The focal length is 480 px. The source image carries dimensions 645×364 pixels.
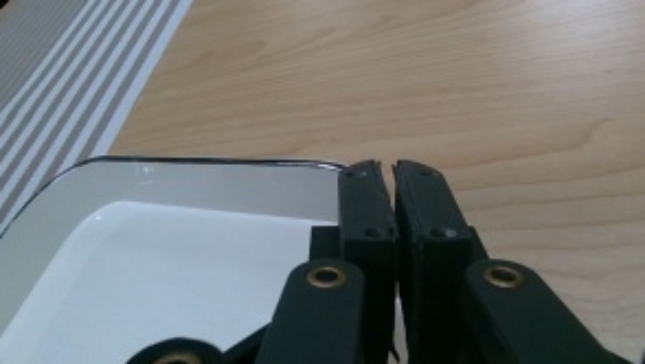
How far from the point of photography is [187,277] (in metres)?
0.164

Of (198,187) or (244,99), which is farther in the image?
(244,99)

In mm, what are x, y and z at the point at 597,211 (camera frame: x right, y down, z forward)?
(96, 10, 160)

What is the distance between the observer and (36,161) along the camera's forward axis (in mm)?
329

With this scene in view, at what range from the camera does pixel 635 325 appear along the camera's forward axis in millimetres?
137

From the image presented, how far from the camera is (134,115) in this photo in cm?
31.6

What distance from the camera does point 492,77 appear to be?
21.5 centimetres

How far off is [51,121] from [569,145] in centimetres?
34.2

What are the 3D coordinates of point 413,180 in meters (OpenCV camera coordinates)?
(0.018, 0.000, 0.095)

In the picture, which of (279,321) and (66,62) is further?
(66,62)

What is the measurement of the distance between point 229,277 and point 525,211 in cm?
10.7

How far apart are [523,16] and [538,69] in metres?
0.040

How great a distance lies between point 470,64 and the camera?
0.225 metres

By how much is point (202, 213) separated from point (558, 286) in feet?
0.411

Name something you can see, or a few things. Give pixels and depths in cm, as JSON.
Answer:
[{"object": "tray", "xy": [156, 248], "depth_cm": 17.4}]

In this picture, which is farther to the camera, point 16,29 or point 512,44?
point 16,29

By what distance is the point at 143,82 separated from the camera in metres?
0.339

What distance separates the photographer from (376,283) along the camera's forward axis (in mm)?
77
